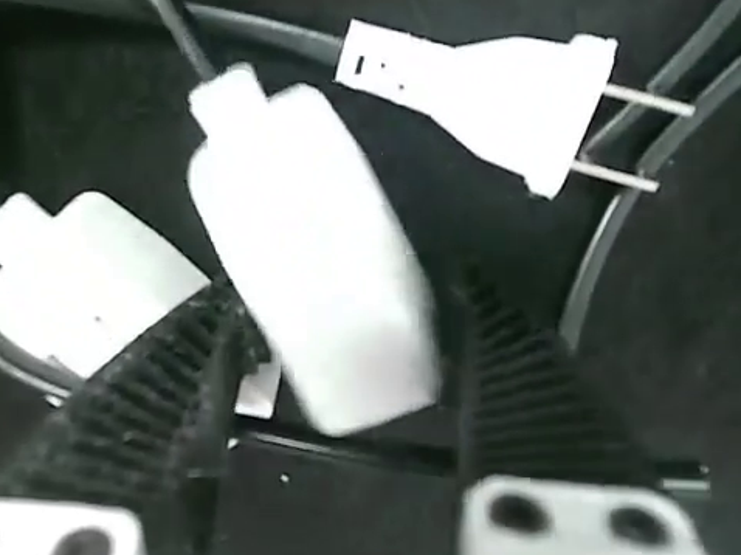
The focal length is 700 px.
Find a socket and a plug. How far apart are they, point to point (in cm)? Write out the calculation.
Socket: at (312, 282), depth ~ 10.9 cm
Plug: at (503, 112), depth ~ 10.9 cm
Gap across the image ~ 4.0 cm
Depth gap = 10.9 - 10.9 = 0.0 cm
Straight-line distance = sqrt(gap across the image**2 + depth gap**2) = sqrt(4.0**2 + 0.0**2) = 4.0 cm
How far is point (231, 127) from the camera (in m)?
0.10
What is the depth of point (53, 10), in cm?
11.6
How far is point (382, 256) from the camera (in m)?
0.11
